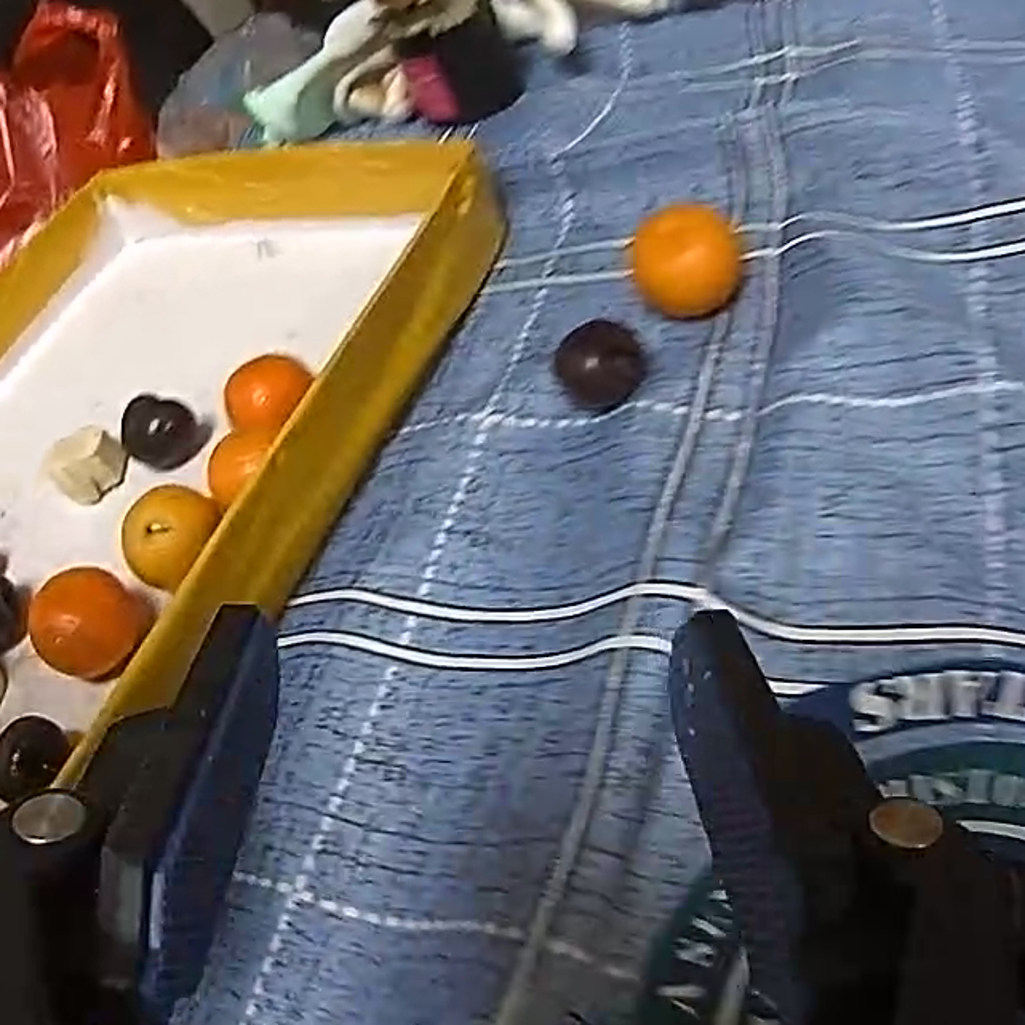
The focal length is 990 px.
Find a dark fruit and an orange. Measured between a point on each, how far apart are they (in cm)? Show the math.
Dark fruit: at (603, 363), depth ≈ 28.8 cm
Orange: at (683, 248), depth ≈ 29.8 cm
Difference in the image plane ≈ 4.5 cm
Depth difference = 29.8 - 28.8 = 1.0 cm
Total distance = √(difference in the image plane² + depth difference²) = √(4.5² + 1.0²) = 4.6 cm
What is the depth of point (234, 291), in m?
0.425
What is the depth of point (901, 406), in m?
0.245
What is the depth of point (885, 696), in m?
0.194
